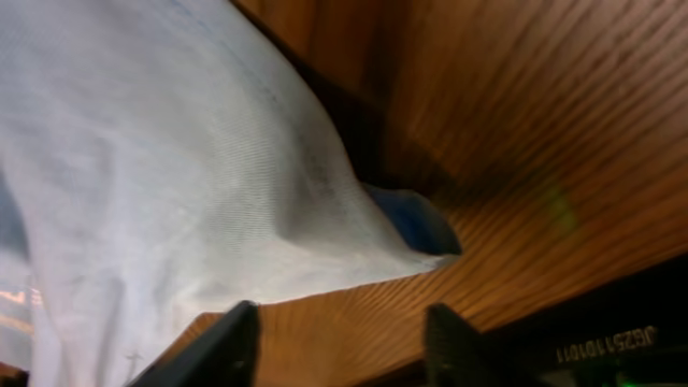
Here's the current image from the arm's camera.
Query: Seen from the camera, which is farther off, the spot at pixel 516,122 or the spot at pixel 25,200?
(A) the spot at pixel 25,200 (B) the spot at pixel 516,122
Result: A
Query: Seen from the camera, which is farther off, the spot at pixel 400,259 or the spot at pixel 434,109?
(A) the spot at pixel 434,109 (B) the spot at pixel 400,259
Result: B
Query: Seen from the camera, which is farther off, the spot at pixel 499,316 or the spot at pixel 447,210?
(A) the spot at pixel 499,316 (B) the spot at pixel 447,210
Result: A
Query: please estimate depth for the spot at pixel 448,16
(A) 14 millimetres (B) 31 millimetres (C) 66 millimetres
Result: C
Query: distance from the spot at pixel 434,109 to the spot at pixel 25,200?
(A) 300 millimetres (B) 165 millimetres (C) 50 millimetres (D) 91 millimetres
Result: B
